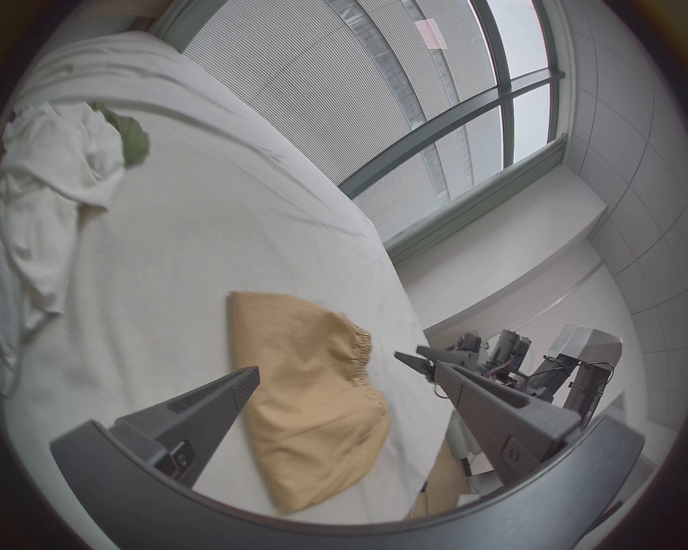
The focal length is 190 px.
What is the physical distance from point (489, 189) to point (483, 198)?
0.10 m

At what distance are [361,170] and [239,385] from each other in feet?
4.78

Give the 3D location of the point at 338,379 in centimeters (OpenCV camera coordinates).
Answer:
(-0.7, 15.8, 26.0)

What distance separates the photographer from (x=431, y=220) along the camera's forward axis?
5.248ft

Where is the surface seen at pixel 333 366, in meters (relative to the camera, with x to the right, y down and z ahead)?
(-0.016, 0.138, 0.264)

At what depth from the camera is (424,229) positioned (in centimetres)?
167.1

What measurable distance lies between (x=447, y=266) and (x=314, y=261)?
1.80m

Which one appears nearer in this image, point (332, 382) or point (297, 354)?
point (297, 354)

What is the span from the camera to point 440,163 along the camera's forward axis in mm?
1213

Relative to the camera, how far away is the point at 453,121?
92.0cm

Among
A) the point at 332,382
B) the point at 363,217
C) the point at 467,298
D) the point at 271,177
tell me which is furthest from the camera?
the point at 467,298

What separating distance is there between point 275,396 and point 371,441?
174mm

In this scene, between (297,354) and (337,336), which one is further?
(337,336)

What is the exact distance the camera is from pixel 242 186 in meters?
0.32

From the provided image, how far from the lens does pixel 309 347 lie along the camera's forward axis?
23.7cm

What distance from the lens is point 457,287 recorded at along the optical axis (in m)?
1.70

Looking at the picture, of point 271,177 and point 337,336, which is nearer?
point 337,336

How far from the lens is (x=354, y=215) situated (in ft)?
3.50

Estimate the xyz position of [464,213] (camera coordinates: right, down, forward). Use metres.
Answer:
(1.214, -0.614, 1.599)

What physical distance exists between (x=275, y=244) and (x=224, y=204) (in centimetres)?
11.5

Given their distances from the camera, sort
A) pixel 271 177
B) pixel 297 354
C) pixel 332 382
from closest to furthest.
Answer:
pixel 297 354 → pixel 332 382 → pixel 271 177

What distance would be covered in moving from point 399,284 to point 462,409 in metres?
1.08

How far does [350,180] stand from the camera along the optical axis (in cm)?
129.2
